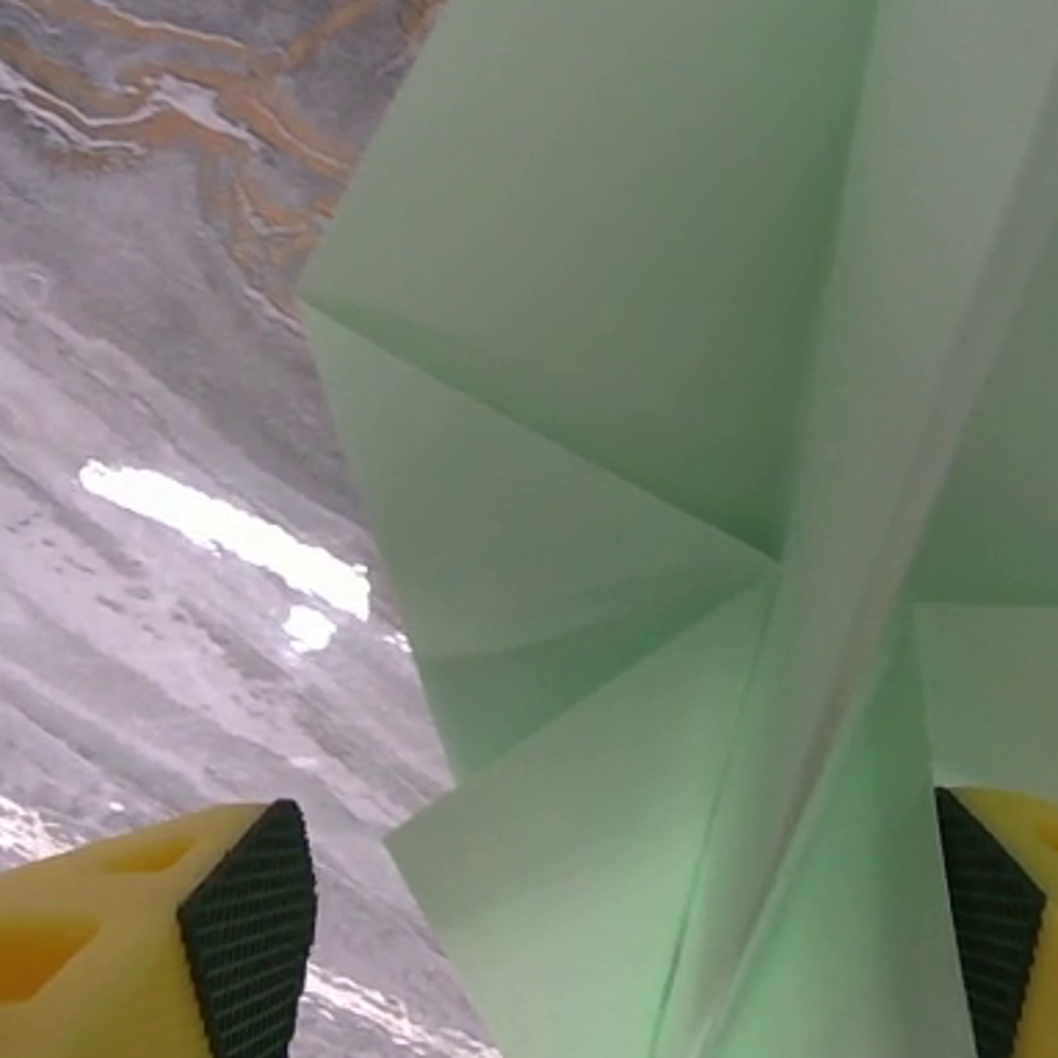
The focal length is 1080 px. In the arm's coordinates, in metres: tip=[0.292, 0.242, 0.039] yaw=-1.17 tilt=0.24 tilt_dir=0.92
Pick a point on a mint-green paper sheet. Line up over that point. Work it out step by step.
Mint-green paper sheet: pixel (893, 299)
Spot straight below the gripper: (638, 706)
Offset right in the picture: about 0.025 m
Offset up in the picture: about 0.045 m
Picture right, in the arm's axes = (cos(yaw), sin(yaw)) = (cos(-1.17), sin(-1.17)) = (0.390, -0.921)
Picture up, in the arm's axes = (-sin(yaw), cos(yaw)) = (0.921, 0.390)
Move = offset right * picture right + offset up * picture up = 0.025 * (0.390, -0.921) + 0.045 * (0.921, 0.390) = (0.051, -0.005) m
Goal = tip + move = (0.292, 0.242) + (0.051, -0.005) = (0.343, 0.237) m
Length of the move = sqrt(0.051^2 + (-0.005)^2) = 0.051 m
Lined up before the move (within 0.02 m)? 0.051 >= 0.02, so no
